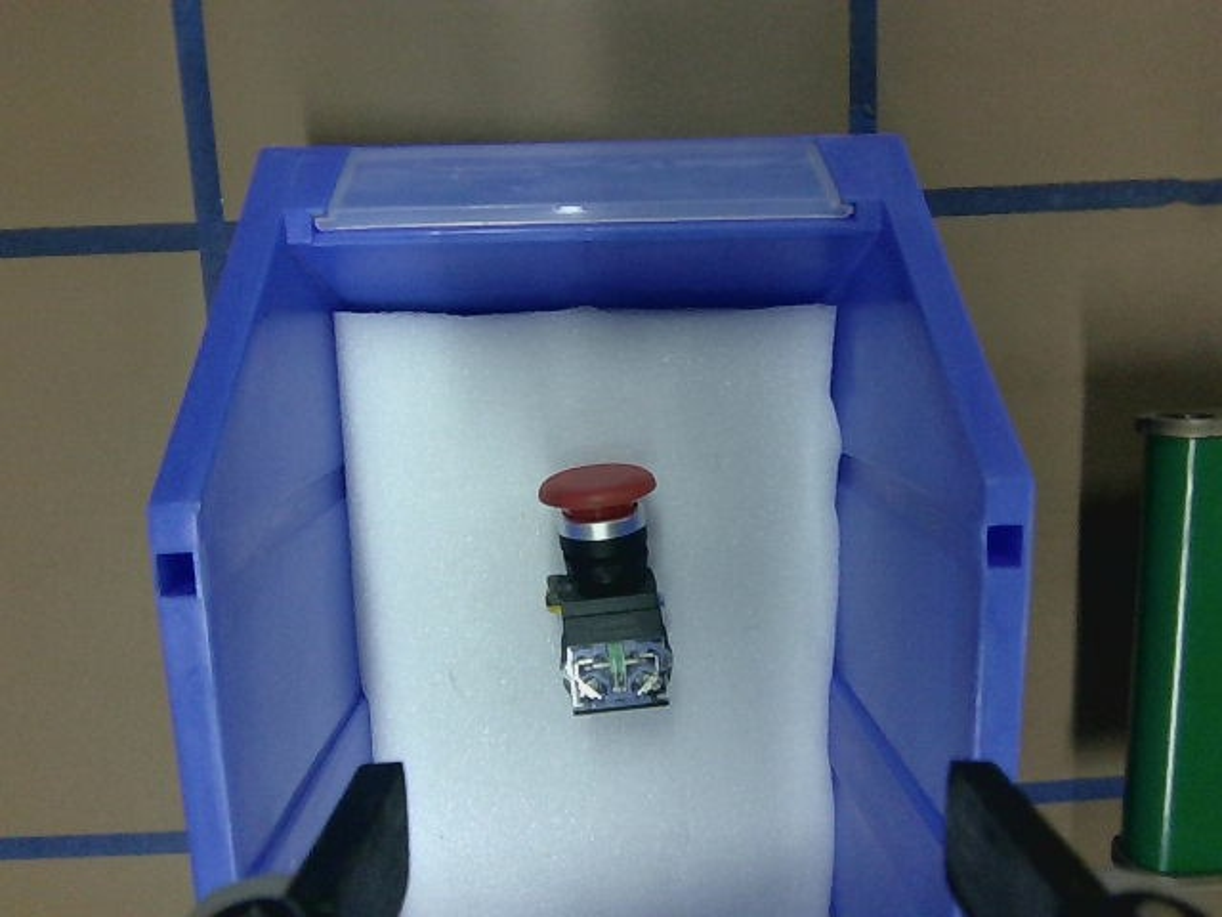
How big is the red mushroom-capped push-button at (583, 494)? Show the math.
True span ~ 3.7 cm
Edge pixels: (543, 500), (655, 484)
Span in pixels = sqrt((655 - 543)**2 + (500 - 484)**2) = 113 px
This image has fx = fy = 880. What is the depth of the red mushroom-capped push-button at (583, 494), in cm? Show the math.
Depth = focal length * true span / span in pixels = 880 * 3.7 / 113 = 28.8 cm
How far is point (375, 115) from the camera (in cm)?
31.0
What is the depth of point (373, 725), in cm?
32.4
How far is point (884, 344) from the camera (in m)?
0.27
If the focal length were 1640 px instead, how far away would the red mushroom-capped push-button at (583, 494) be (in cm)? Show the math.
Depth = focal length * true span / span in pixels = 1640 * 3.7 / 113 = 53.7 cm
